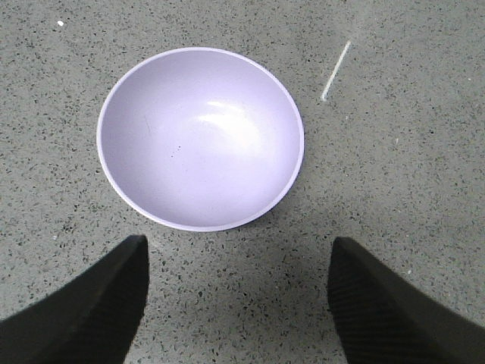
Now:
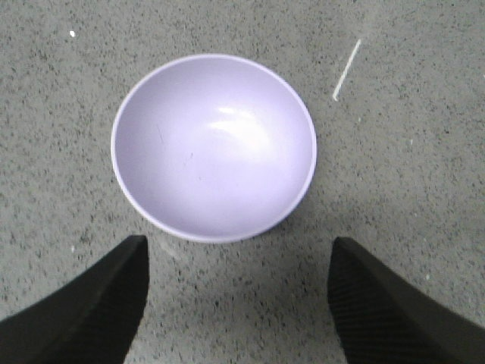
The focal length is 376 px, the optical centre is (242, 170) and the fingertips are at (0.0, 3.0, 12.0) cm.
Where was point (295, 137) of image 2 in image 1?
[283, 132]
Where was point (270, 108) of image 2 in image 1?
[260, 102]
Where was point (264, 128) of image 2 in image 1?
[252, 123]
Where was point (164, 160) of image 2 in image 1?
[151, 152]
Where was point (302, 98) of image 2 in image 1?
[291, 95]
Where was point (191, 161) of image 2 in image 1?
[178, 154]
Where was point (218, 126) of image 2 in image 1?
[206, 119]
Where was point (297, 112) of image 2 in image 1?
[286, 108]
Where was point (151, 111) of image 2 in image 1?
[138, 103]
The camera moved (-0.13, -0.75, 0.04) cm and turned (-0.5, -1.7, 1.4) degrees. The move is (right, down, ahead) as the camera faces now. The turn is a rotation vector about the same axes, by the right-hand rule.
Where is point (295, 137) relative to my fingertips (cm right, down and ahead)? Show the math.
In image 1: (283, 132)
Lens distortion: small, but the shift is too small to rely on once the turn is undone
Depth by eye: about 26.7 cm
Right of the camera = (x - centre x) * depth / focal length = (295 - 242) * 26.7 / 376 = 3.8 cm
Down from the camera = (y - centre y) * depth / focal length = (137 - 170) * 26.7 / 376 = -2.3 cm
Offset = (right, down, depth) - fingertips = (3.8, -2.3, 26.7) - (0.0, 3.0, 12.0) = (3.8, -5.3, 14.7) cm
If I closed now, would that point be between the fingertips? no
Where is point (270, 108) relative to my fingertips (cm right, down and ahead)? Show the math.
In image 1: (260, 102)
Lens distortion: small, but the shift is too small to rely on once the turn is undone
Depth by eye: about 28.1 cm
Right of the camera = (x - centre x) * depth / focal length = (270 - 242) * 28.1 / 376 = 2.1 cm
Down from the camera = (y - centre y) * depth / focal length = (108 - 170) * 28.1 / 376 = -4.6 cm
Offset = (right, down, depth) - fingertips = (2.1, -4.6, 28.1) - (0.0, 3.0, 12.0) = (2.1, -7.6, 16.1) cm
If I closed now, would that point be between the fingertips? no
